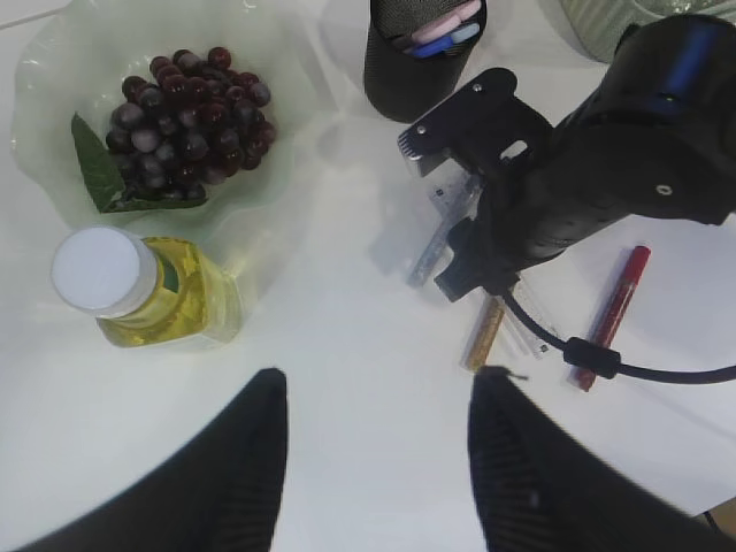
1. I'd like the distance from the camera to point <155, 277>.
26.8 centimeters
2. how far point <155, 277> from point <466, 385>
27.3 centimeters
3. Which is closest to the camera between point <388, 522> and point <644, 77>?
point <644, 77>
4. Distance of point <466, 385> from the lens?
45.2 centimeters
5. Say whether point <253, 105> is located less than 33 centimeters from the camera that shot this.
no
